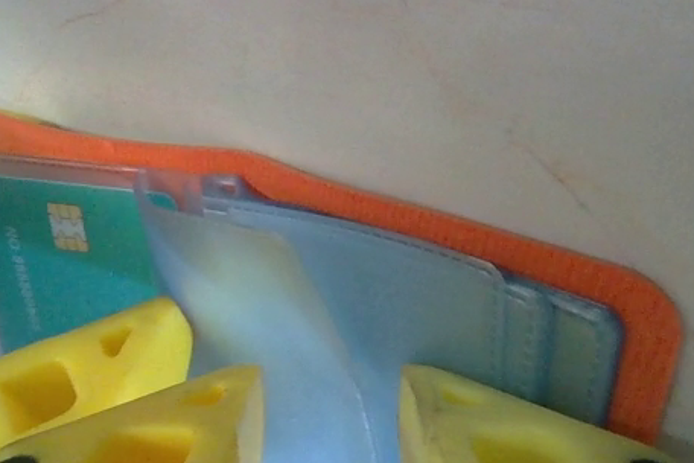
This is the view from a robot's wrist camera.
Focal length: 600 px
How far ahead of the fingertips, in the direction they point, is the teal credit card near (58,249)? Approx. 0.038 m
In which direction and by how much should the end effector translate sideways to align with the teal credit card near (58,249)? Left 0.059 m
